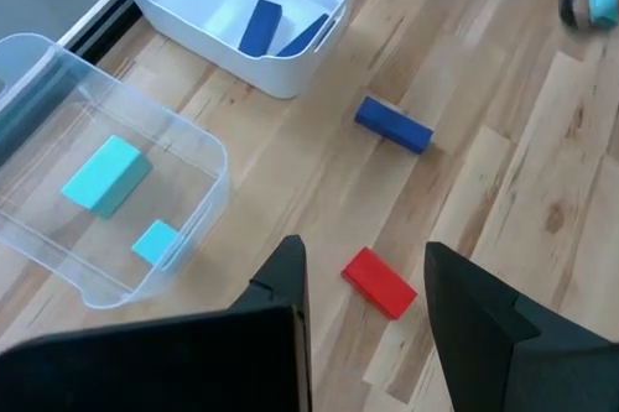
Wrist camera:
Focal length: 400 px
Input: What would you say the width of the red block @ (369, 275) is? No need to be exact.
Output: approximately 0.03 m
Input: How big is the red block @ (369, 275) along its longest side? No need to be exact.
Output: approximately 0.06 m
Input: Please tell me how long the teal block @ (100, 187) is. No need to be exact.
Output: approximately 0.06 m
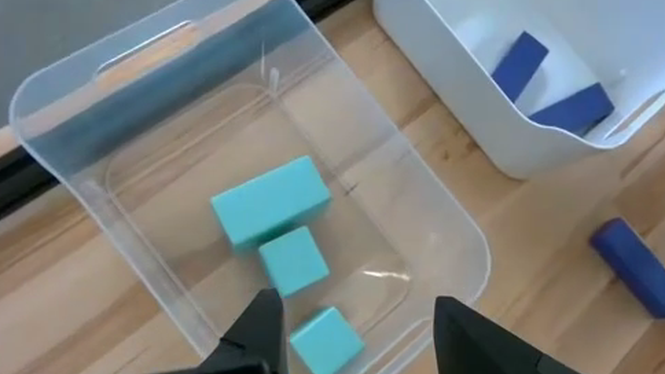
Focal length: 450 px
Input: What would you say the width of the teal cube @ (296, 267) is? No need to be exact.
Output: approximately 0.03 m
